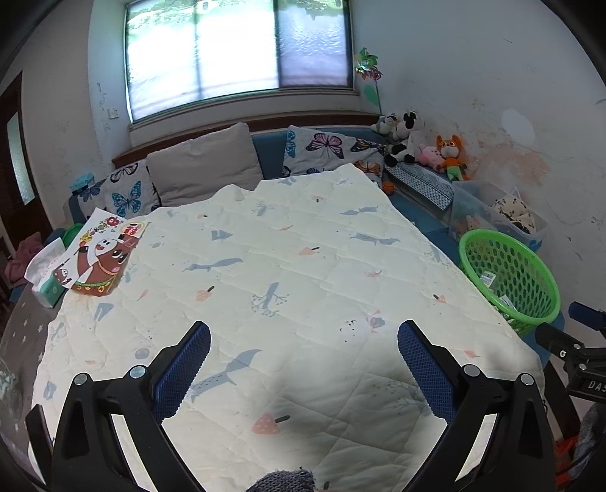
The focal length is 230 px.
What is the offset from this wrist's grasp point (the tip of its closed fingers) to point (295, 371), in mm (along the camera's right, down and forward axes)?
(-7, 87, 97)

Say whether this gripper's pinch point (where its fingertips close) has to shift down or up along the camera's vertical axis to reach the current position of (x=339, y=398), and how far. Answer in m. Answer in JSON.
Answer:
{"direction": "down", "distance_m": 0.106}

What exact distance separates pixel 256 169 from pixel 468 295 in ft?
3.744

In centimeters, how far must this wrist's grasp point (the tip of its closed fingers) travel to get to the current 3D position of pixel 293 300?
17.8

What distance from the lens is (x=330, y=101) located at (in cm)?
172.2

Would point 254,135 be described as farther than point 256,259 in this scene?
Yes

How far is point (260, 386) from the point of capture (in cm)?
21.4

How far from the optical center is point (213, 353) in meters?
0.246

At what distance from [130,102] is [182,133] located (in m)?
0.766

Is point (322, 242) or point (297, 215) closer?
point (322, 242)

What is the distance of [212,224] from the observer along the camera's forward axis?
47.7 centimetres

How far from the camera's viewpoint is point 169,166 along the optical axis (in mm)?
1021

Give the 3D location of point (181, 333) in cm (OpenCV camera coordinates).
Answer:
(-15.8, 10.1, 26.6)

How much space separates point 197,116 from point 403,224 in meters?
1.857

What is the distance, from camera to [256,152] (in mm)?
1200

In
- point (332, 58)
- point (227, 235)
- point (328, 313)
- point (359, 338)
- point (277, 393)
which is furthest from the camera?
point (332, 58)

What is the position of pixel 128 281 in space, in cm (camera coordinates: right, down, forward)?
(-32.9, 4.5, 35.1)

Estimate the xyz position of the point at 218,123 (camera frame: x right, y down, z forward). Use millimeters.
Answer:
(-671, -1079, 1562)

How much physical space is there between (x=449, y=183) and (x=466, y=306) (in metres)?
0.959

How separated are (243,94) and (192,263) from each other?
1.826 m

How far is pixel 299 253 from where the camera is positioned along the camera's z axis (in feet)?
1.266

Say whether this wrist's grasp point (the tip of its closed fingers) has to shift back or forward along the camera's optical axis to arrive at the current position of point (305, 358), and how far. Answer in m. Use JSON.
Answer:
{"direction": "forward", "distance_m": 0.110}

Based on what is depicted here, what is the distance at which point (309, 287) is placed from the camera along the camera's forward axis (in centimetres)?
32.4

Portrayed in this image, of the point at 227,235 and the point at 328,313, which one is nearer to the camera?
the point at 328,313

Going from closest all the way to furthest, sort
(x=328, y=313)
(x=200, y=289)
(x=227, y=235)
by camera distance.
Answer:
(x=328, y=313) < (x=200, y=289) < (x=227, y=235)

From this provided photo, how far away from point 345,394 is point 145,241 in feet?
1.644

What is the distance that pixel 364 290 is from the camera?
314 mm
